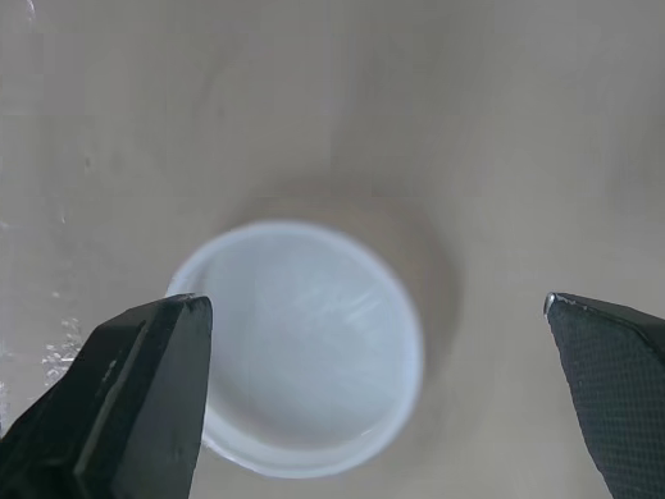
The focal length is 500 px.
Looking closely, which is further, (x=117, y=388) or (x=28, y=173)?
(x=28, y=173)

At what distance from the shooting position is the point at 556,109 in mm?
113

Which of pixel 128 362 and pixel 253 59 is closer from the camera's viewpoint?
pixel 128 362

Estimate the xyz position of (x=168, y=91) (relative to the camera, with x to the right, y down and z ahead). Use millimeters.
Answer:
(-41, -39, 125)

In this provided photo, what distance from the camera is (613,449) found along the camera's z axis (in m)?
0.078

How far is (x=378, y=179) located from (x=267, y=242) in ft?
0.105

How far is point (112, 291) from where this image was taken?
0.454ft

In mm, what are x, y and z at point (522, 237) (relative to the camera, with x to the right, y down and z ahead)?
(45, -3, 119)

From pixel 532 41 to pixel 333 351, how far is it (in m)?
0.087

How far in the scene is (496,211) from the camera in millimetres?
119

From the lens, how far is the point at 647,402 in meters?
0.070

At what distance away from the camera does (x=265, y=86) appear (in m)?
0.122

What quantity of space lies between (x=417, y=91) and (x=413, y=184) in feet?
0.071

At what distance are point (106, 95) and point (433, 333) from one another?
10.2 cm

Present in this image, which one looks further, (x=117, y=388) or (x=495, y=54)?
(x=495, y=54)

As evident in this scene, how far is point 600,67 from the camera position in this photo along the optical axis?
0.110m

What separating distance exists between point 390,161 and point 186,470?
7.9 centimetres

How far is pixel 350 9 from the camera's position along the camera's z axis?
116 millimetres

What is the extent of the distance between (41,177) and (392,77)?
97 mm

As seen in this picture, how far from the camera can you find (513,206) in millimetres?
118

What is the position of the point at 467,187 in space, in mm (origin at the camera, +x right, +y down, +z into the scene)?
(32, -15, 119)
